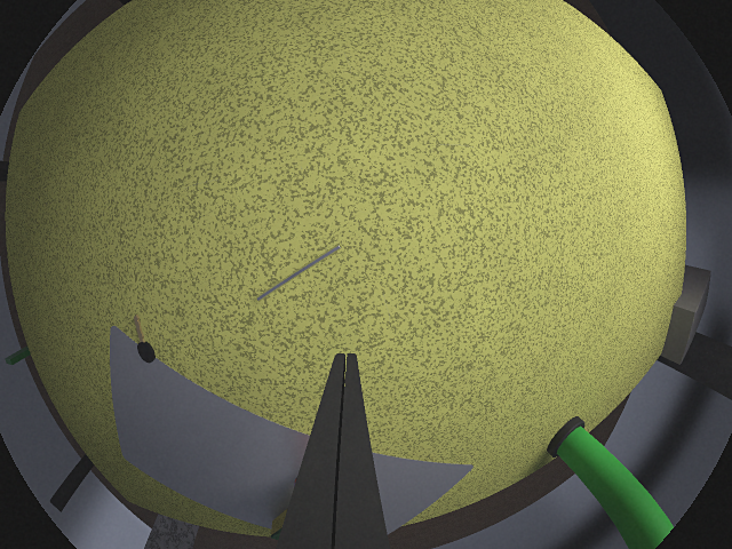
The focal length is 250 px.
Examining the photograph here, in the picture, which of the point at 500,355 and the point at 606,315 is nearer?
the point at 500,355

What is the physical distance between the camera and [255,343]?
7.34 inches

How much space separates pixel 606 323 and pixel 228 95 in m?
0.555

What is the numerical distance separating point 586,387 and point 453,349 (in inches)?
12.98

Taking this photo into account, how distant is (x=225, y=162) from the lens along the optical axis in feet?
0.519

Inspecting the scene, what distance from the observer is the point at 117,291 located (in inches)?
6.21

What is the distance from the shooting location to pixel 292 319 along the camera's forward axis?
0.187 metres

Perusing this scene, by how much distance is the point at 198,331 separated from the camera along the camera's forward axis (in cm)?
17.8

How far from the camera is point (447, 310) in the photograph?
20.4 centimetres

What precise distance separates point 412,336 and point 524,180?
0.183m

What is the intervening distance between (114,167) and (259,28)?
0.632ft

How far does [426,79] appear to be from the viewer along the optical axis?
0.165m

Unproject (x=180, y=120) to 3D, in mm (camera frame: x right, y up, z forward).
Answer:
(-161, 133, 143)

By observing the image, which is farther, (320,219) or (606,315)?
(606,315)

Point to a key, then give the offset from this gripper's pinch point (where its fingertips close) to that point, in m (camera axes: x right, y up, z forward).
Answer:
[143, 345], offset (-0.208, -0.030, 0.049)

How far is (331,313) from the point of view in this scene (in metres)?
0.190

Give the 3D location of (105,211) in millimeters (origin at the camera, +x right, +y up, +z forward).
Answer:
(-258, 63, 142)

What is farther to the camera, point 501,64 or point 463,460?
point 463,460
